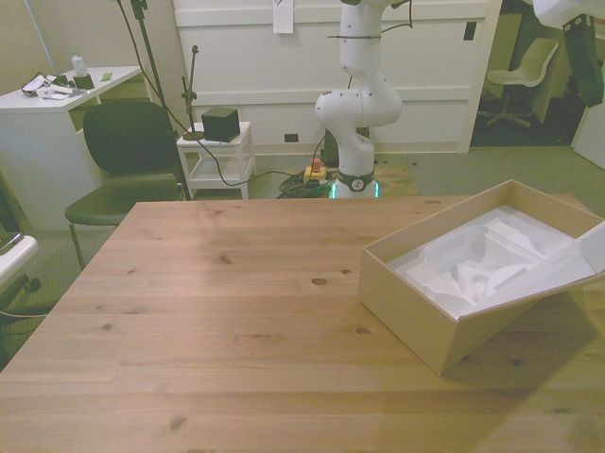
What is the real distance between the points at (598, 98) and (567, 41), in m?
0.081
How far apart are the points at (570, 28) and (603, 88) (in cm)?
8.1
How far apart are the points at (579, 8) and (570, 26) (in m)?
0.023
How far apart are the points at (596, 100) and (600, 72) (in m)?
0.032
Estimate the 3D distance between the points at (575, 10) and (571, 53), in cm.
4.6
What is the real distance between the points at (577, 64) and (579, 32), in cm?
3.4
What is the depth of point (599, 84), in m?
0.421
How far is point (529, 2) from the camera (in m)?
0.596
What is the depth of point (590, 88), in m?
0.428
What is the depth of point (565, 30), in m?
0.439
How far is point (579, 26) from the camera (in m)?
0.425
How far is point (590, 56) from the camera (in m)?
0.422
